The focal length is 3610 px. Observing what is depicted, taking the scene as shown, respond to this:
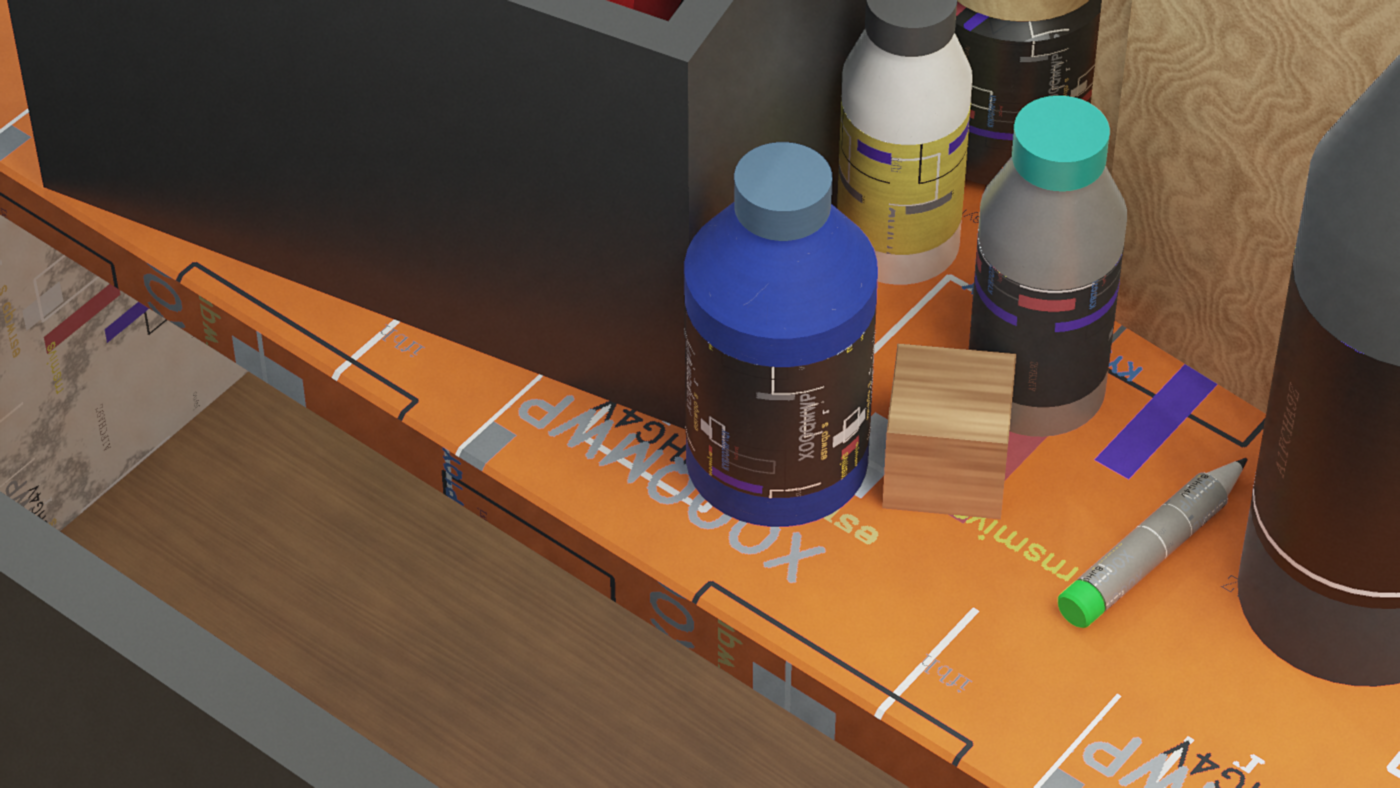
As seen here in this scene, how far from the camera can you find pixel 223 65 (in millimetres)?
1199

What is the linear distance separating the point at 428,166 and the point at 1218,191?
25.8 cm

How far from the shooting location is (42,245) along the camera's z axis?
2122 mm

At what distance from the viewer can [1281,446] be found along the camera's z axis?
43.21 inches

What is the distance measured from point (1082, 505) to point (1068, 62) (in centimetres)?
16.0

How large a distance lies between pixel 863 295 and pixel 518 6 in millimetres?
140

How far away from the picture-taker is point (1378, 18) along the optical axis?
3.529ft

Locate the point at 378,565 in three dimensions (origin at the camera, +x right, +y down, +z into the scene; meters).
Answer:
(-0.201, 0.107, 2.264)

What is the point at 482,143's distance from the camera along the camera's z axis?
1164 mm

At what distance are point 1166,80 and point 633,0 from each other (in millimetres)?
232

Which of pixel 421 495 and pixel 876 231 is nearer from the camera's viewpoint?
pixel 876 231

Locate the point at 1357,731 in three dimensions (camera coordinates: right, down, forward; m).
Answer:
(0.207, 0.106, 1.135)

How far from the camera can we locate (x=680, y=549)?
1.185 m

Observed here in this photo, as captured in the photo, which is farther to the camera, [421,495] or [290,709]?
[421,495]

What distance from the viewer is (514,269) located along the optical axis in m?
1.202

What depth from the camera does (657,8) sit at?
4.369 feet

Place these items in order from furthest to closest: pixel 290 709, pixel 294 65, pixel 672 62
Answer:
pixel 294 65
pixel 672 62
pixel 290 709
